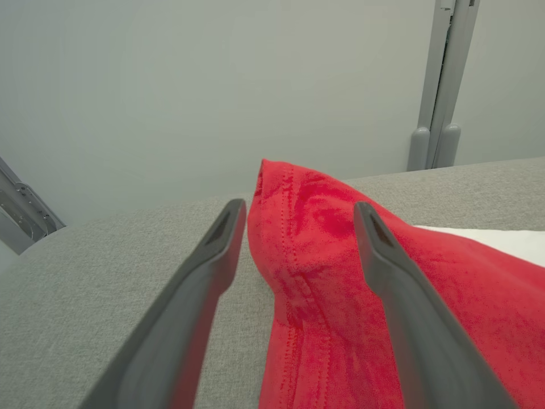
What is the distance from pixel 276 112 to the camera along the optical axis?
1.884ft

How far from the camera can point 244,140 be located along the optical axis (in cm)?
62.2

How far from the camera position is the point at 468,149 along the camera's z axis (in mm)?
599

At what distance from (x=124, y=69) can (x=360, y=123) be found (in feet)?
1.591

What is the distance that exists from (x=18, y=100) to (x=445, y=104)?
89.8cm

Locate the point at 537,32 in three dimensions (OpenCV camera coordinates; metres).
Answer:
(0.479, -0.312, 0.435)

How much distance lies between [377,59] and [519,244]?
0.430 metres

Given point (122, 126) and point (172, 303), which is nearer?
point (172, 303)

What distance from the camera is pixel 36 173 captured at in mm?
708

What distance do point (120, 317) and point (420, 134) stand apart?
2.040 feet

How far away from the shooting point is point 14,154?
672mm

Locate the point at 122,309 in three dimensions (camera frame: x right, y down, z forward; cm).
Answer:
(-11.2, 7.9, 21.5)

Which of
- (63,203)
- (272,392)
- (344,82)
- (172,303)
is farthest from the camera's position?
(63,203)

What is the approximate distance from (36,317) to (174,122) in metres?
0.462

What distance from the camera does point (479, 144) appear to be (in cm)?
58.7

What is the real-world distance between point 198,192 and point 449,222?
602 millimetres

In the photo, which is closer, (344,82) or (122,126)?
(344,82)

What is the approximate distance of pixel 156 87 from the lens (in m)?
0.553

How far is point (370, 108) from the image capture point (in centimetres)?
55.5

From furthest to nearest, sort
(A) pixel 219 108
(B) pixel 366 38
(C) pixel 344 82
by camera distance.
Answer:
1. (A) pixel 219 108
2. (C) pixel 344 82
3. (B) pixel 366 38

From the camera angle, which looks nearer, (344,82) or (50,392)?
(50,392)

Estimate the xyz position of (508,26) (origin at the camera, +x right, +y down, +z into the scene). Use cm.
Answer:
(42.1, -31.8, 43.6)

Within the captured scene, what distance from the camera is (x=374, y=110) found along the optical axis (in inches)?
21.95
